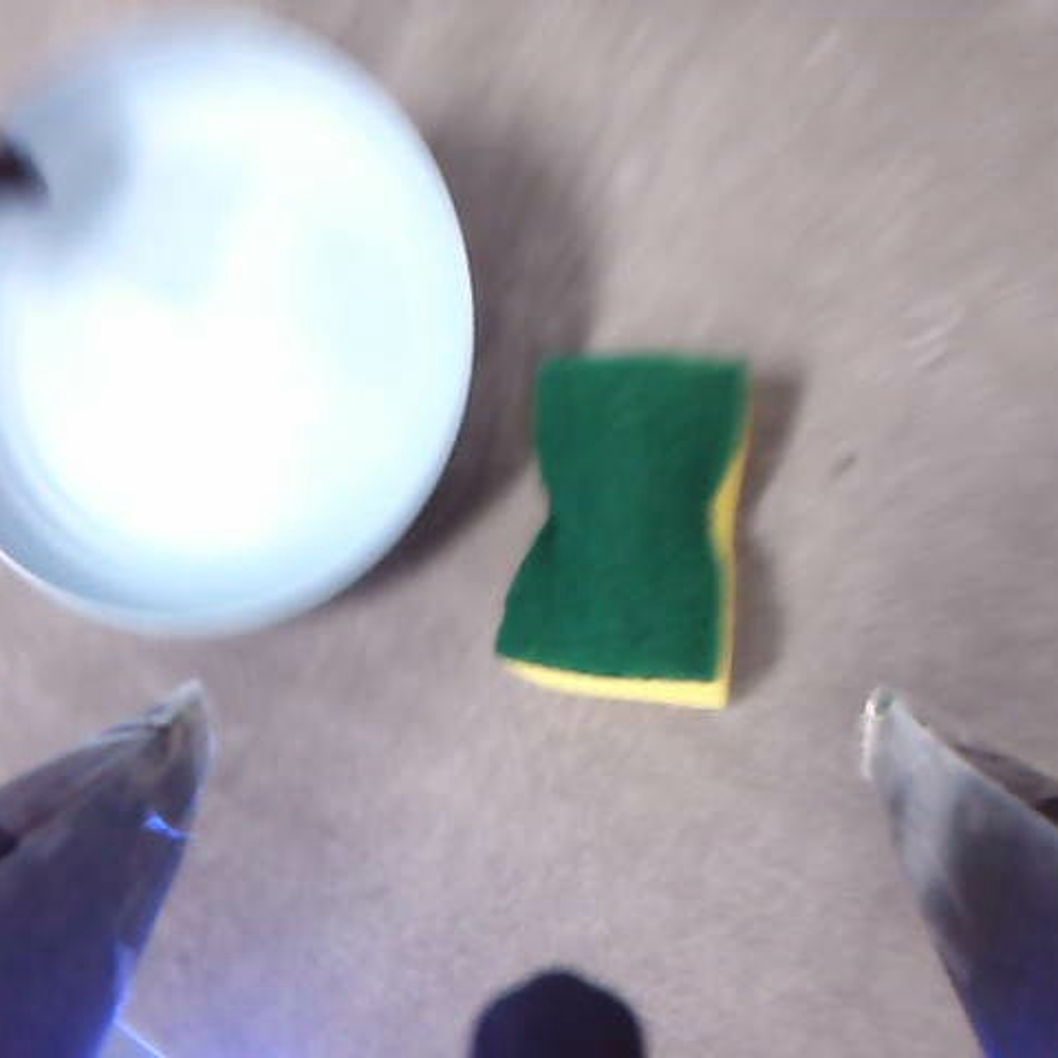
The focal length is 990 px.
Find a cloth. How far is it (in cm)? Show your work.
Location: (629, 527)
Edge pixels: (610, 698), (640, 353)
Span in pixels = sqrt((640 - 610)**2 + (698 - 353)**2) = 346 px
Physical span ~ 10.4 cm
Depth = focal length * physical span / span in pixels = 990 * 10.4 / 346 = 29.8 cm
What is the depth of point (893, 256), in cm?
32.5
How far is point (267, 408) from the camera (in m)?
0.370
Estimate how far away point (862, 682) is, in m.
0.282
